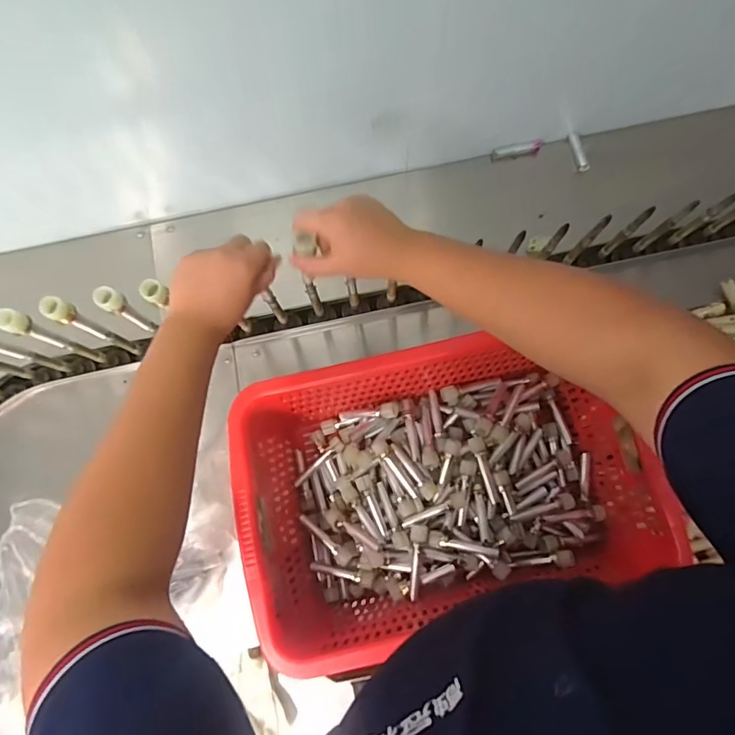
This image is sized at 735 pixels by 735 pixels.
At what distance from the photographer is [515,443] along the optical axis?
725 millimetres

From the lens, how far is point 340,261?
18.64 inches

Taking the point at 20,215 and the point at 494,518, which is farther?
the point at 20,215

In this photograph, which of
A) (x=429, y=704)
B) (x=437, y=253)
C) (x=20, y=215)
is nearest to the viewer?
(x=429, y=704)

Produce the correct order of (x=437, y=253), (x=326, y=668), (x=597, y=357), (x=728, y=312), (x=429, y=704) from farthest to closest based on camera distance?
1. (x=728, y=312)
2. (x=326, y=668)
3. (x=437, y=253)
4. (x=597, y=357)
5. (x=429, y=704)

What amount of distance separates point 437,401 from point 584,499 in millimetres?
255

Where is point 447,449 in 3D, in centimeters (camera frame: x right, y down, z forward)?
(11.7, 12.0, 72.1)

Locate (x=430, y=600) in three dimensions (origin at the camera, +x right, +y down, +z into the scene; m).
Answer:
(0.086, 0.315, 0.662)

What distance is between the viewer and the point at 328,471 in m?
0.77

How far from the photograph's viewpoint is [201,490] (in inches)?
24.61

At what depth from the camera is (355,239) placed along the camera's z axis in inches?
18.12

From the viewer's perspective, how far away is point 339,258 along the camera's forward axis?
1.547 ft

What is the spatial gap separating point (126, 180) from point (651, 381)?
0.81 metres

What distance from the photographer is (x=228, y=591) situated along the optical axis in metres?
0.70

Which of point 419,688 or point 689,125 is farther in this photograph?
point 689,125

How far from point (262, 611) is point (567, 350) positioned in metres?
0.46

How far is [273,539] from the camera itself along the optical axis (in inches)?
25.74

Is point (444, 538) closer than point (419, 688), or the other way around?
point (419, 688)

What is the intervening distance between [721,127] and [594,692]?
919mm

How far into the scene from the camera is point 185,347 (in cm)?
43.0

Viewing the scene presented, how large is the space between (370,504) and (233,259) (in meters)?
0.42

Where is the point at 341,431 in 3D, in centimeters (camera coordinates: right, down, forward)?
(-4.1, 10.1, 77.4)

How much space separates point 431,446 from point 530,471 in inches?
6.07
